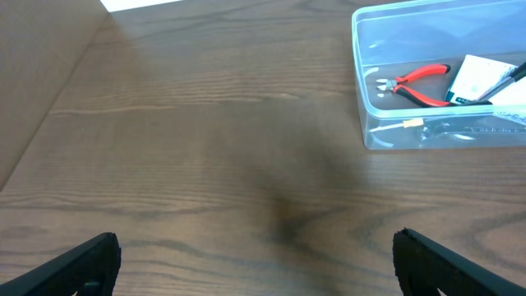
Q: For alignment with the container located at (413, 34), how should the TCP move across and up or down in its own frame in millimeters? Answer in a sentence.
A: It needs 219 mm to the right and 52 mm up.
Q: What is the lateral distance, with direction, from the gripper tips to the pliers in millimeters? Tell me briefly.
A: Maybe 254 mm to the right.
Q: how far forward along the gripper's axis is the container relative to the finger tips
Use millimeters. Tell me briefly.
A: The container: 354 mm.
Q: Along the line the hand is pointing, how far ahead of the fingertips does the pliers lie in millimeters? Tell me briefly.
A: Roughly 336 mm ahead of the tips.
Q: In the camera on the hand, the pliers are how much up or down from the gripper center line in millimeters? Tell me briefly.
A: Should be 4 mm up.
